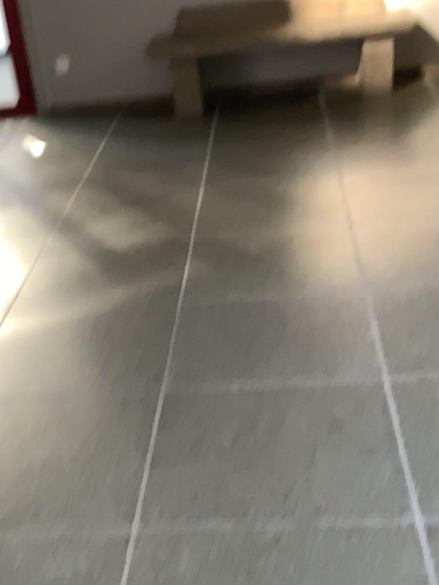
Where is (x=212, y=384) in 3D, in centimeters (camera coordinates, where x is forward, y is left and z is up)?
(281, 2, -29)

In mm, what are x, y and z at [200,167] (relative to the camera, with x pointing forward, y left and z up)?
(5046, 108, 692)

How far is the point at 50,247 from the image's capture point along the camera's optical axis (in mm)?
4116

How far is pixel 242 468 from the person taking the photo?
2381 millimetres

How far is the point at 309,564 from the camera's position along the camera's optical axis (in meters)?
2.02

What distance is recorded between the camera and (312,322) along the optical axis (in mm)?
3143

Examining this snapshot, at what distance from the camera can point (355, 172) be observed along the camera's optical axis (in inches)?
184

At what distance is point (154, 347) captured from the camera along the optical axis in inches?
121

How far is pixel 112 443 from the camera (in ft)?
8.37

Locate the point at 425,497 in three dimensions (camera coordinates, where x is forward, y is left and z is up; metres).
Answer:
(2.20, -0.51, -0.51)

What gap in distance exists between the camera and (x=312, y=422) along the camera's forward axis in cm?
256

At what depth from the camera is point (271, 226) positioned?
407 cm
